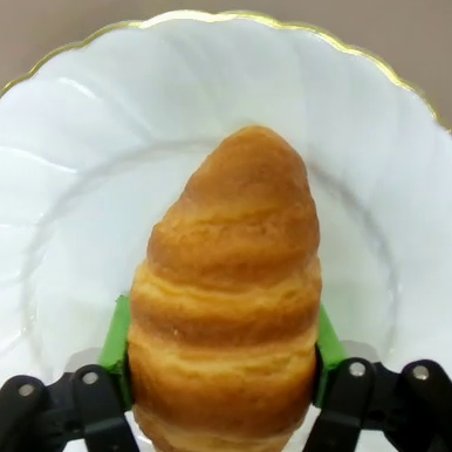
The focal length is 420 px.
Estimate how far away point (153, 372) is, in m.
0.104
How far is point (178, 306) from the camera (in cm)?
10.3
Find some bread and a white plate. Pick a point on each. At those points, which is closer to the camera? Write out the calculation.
Bread: pixel (225, 294), depth: about 10.2 cm
White plate: pixel (63, 177), depth: about 13.6 cm
Comparison: 10.2 < 13.6
Closer to the camera: bread
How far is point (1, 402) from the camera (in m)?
0.087
